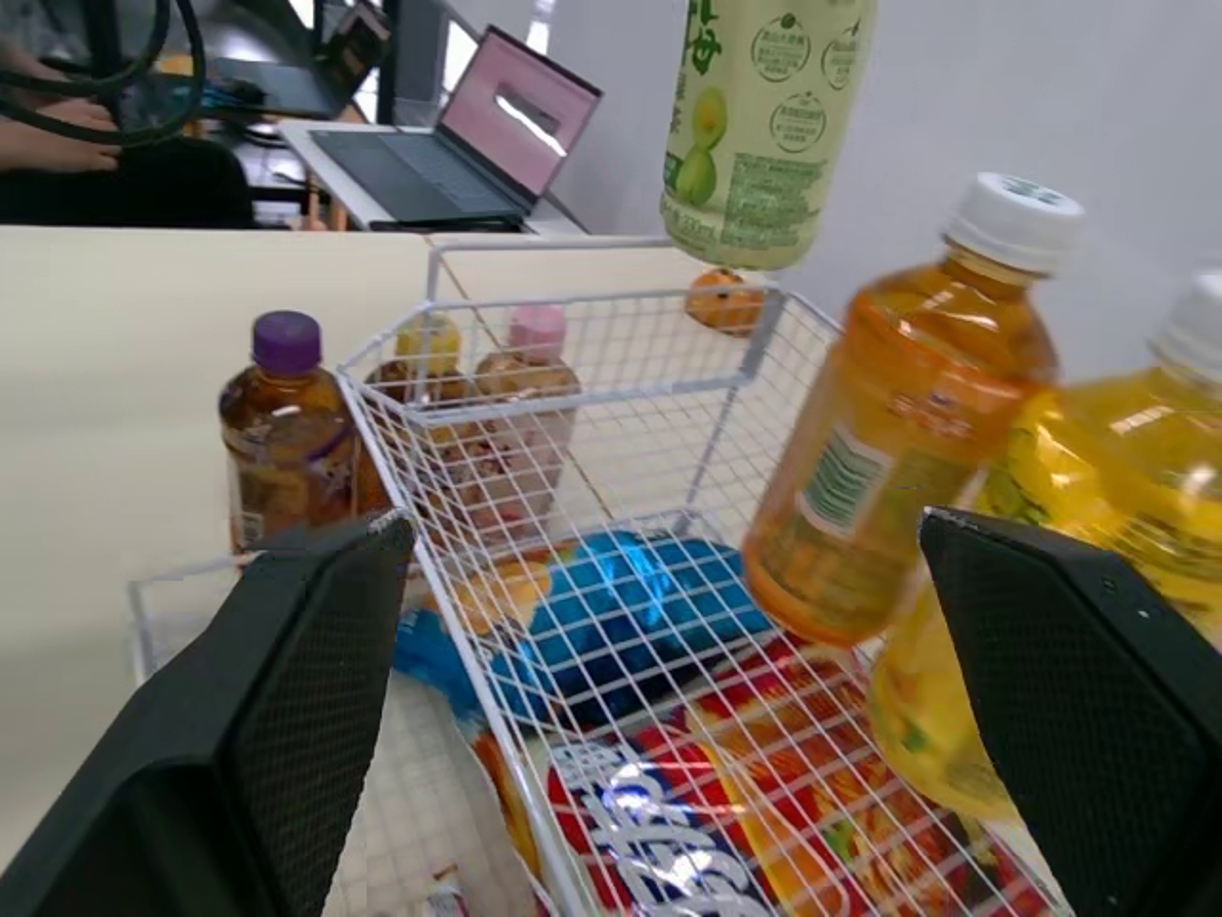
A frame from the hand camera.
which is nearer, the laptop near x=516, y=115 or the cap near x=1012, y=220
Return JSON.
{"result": "cap"}
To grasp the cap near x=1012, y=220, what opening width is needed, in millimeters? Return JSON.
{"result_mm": 28}
